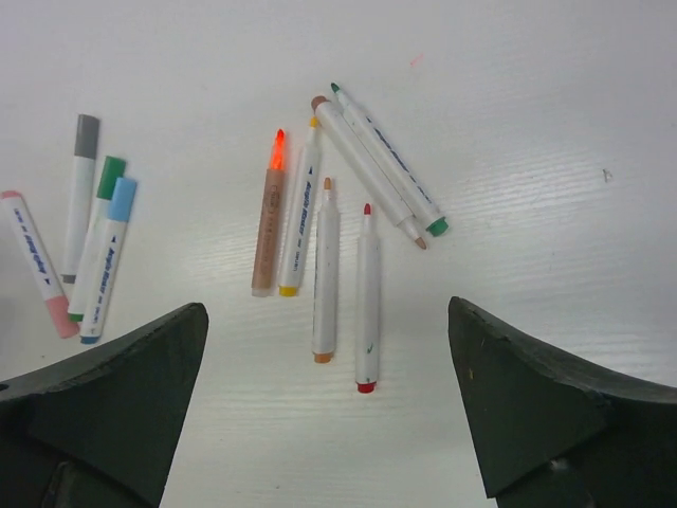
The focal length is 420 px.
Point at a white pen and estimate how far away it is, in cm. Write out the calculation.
Position in the image: (299, 221)
Endpoints: (287, 295), (316, 118)
Size in the image = sqrt((316 - 287)^2 + (295 - 118)^2) = 179 px
Actual size: about 11.0 cm
Distance = focal length * actual size / size in the image = 420 * 11.0 / 179 = 25.8 cm
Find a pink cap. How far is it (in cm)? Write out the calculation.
Position in the image: (57, 306)
Endpoints: (55, 298), (70, 336)
Size in the image = sqrt((70 - 55)^2 + (336 - 298)^2) = 41 px
Actual size: about 3.1 cm
Distance = focal length * actual size / size in the image = 420 * 3.1 / 41 = 31.8 cm
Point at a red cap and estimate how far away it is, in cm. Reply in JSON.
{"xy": [365, 388], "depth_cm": 24.9}
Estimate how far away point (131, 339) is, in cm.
10.5
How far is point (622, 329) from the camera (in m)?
0.221
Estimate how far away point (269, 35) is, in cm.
26.9
